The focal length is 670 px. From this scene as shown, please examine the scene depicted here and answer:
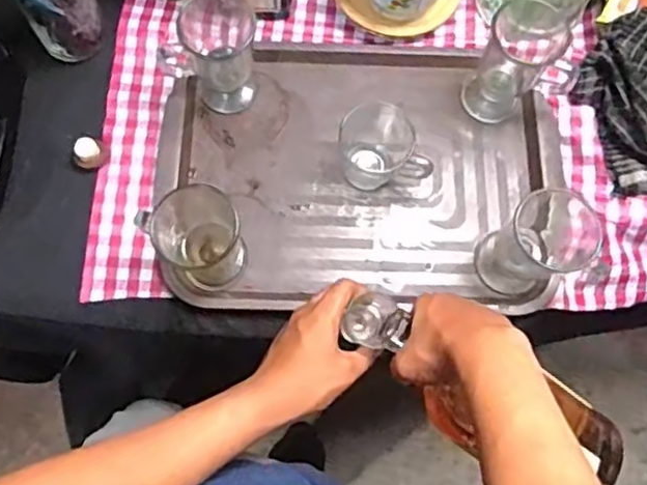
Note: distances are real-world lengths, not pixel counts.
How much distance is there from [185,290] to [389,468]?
849 mm

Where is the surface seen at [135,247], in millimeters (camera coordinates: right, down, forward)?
(-199, 1, 707)

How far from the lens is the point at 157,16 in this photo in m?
0.777

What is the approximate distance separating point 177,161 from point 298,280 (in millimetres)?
187

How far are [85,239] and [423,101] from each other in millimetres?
412

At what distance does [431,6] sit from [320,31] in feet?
0.447

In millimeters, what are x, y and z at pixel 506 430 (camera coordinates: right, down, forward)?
(104, 105, 404)

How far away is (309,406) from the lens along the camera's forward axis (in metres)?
0.544

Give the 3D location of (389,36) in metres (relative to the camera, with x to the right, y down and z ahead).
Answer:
(0.077, -0.246, 0.767)

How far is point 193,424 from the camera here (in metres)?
0.481

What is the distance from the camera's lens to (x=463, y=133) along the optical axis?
2.490 ft

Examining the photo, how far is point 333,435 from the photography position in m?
1.411

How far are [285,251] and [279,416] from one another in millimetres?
238

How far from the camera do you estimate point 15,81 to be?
0.732 m

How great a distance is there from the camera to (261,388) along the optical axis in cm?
52.7

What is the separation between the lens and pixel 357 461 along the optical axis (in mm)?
1412

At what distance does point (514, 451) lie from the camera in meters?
0.389
